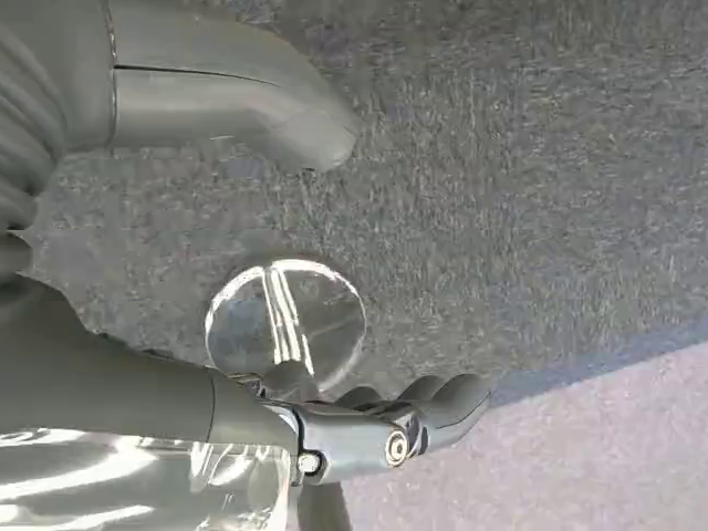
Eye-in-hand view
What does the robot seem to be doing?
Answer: Reaching to grasp a clear object
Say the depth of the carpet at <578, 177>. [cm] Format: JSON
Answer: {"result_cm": 100.3}
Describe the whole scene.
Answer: A grey robotic hand reaches in from the left, with its thumb at the top and its fingers lower down. Near the fingers is a clear round object with bright reflections, and another shiny transparent object is at the bottom left. The background is a grey, carpet-like surface, with a paler pinkish area at the bottom right.
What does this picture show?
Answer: A grey robotic hand is held open near a clear, round object on a grey textured surface.
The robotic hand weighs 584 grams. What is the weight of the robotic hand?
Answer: 584 grams
